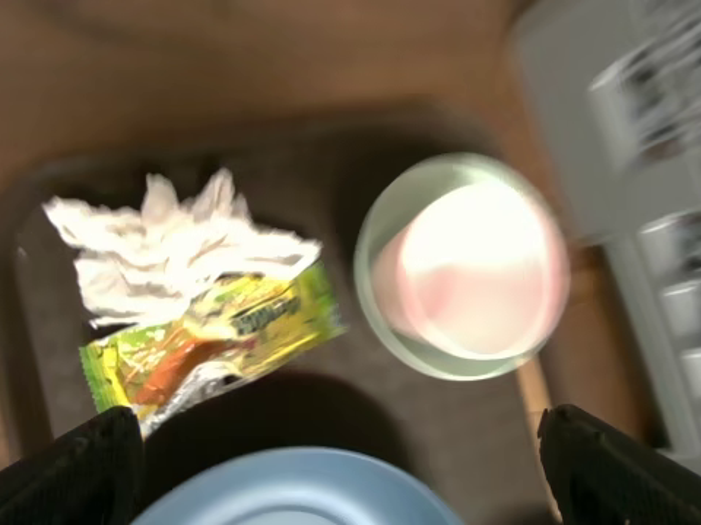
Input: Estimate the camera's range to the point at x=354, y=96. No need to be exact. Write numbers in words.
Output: Thirty centimetres.
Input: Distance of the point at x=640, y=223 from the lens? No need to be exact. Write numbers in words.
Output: Twenty-nine centimetres.
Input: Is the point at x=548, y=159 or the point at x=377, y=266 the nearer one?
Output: The point at x=377, y=266.
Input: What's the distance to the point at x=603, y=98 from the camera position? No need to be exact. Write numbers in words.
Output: Twenty-nine centimetres.
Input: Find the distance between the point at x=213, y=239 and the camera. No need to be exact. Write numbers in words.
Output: Twenty-four centimetres.
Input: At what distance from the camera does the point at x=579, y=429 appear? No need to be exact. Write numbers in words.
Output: Eight centimetres.
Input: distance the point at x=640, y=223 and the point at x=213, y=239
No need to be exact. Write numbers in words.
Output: Twenty-five centimetres.
